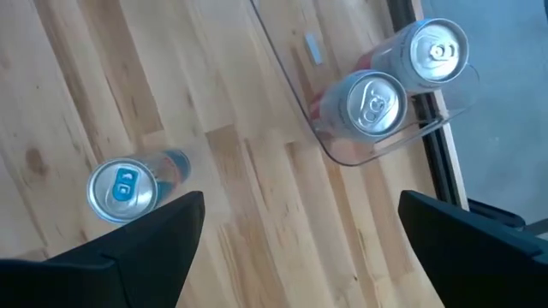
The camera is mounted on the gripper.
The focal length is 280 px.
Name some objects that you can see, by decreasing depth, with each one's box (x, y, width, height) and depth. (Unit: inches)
clear plastic bin: [252, 1, 228, 165]; 14.8 in
silver soda can: [354, 19, 114, 74]; 9.4 in
silver soda can: [310, 70, 98, 72]; 9.3 in
silver soda can: [87, 150, 104, 73]; 8.3 in

